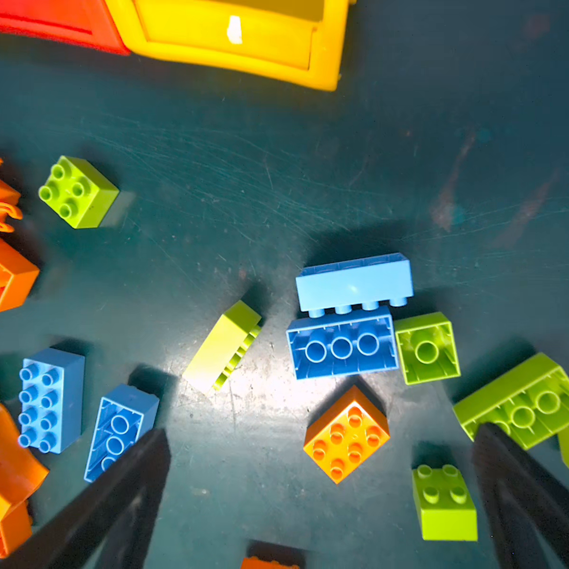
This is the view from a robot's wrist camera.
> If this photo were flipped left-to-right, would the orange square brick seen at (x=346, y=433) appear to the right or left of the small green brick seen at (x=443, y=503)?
right
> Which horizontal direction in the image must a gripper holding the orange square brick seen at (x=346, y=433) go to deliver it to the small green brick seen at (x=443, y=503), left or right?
right
